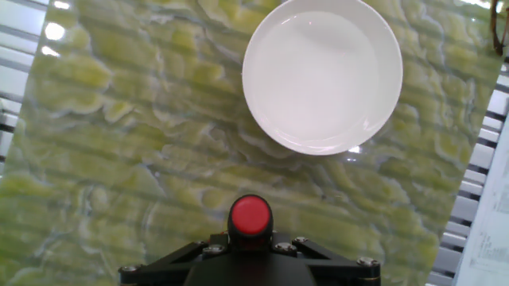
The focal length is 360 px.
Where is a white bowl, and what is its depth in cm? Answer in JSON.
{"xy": [322, 68], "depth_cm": 46.4}
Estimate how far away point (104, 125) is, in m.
0.466
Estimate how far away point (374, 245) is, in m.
0.515
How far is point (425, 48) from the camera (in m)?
0.497
